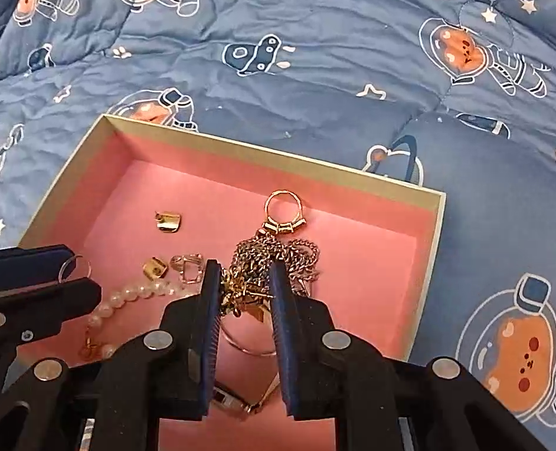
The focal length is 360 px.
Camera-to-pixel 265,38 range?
28.0 cm
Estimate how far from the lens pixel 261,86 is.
25.7 cm
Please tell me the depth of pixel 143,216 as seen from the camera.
21.7 cm
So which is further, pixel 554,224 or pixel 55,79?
pixel 55,79
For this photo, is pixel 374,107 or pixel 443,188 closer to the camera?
pixel 443,188
